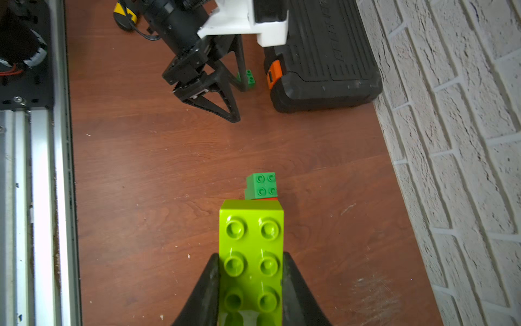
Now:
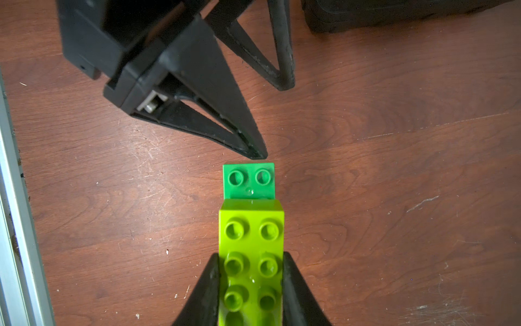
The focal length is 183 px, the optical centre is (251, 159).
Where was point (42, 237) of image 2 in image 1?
[83, 253]
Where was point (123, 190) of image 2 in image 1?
[157, 210]
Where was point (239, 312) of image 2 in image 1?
moved
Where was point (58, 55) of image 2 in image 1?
[118, 117]
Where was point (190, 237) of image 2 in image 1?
[206, 242]
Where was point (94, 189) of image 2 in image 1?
[134, 209]
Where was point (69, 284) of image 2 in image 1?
[102, 294]
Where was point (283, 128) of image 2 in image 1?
[265, 164]
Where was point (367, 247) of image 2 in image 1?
[322, 239]
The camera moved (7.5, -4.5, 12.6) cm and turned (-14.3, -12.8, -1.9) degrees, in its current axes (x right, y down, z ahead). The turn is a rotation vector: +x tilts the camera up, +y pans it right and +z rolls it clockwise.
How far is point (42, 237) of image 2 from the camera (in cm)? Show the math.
In image 1: (83, 253)
Lens distortion: small, but non-square pixels can throw off triangulation
Depth by eye ~ 23.3 cm
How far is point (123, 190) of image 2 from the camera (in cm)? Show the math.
In image 1: (157, 210)
Lens distortion: small
Corrected for the turn = (157, 210) rotated by (14.3, 12.8, 1.9) degrees = (206, 159)
Disparity in x = 206 - 123 = 83 px
Pixels from centre = 206 - 251 = -45 px
Depth = (focal length * move right - pixels from centre * move ahead) / disparity = (183 * 7.5 - (-45) * 12.6) / 83 = (1372.5 - (-567)) / 83 = 1939.5 / 83 = 23.4 cm
